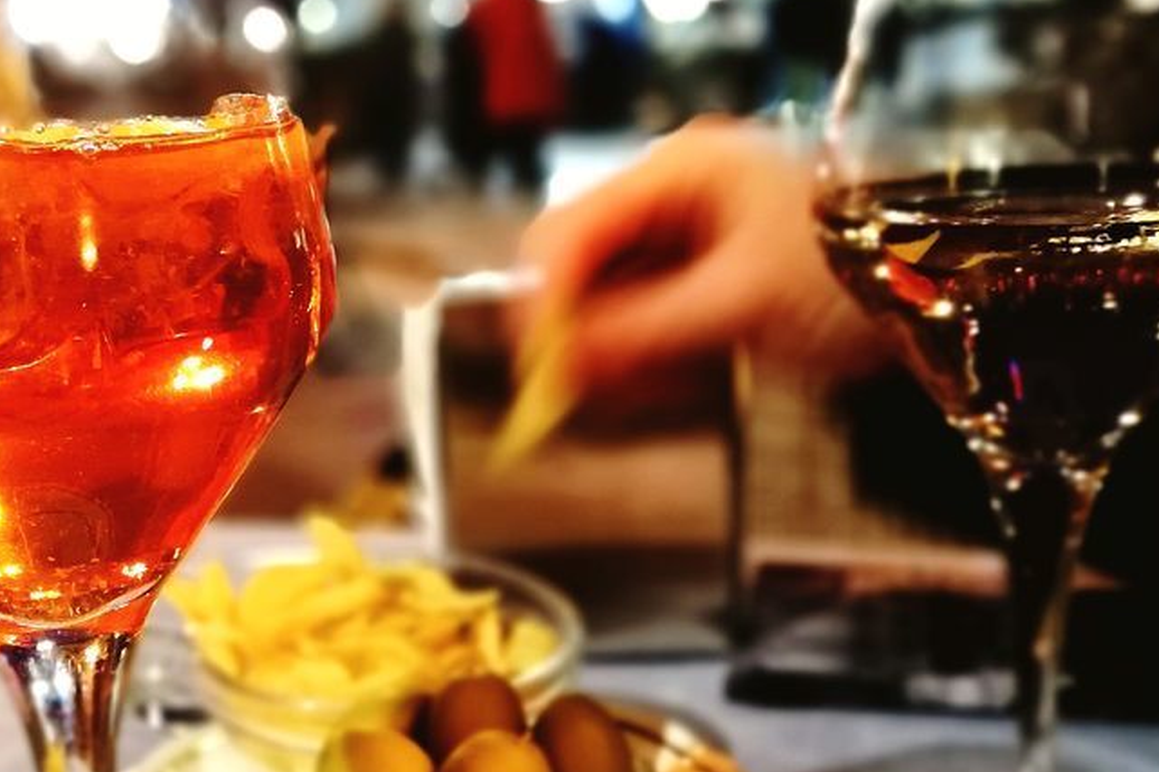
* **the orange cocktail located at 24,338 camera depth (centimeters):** 38.0
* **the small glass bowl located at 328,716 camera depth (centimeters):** 53.0
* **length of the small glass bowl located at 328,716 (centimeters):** 8.4
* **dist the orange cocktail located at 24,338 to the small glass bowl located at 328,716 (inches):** 6.8
